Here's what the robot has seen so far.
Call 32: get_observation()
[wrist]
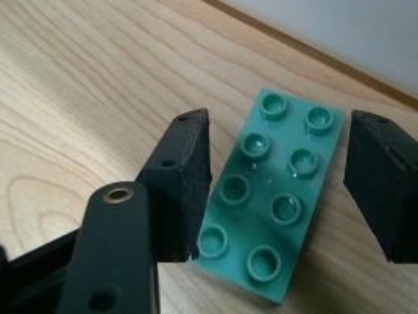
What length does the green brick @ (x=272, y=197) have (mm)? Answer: ~62 mm.
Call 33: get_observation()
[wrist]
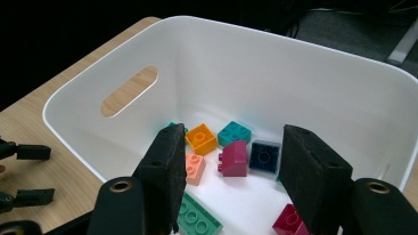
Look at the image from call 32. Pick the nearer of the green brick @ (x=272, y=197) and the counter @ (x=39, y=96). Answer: The green brick.
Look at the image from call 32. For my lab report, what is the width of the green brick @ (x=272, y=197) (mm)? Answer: ~30 mm.
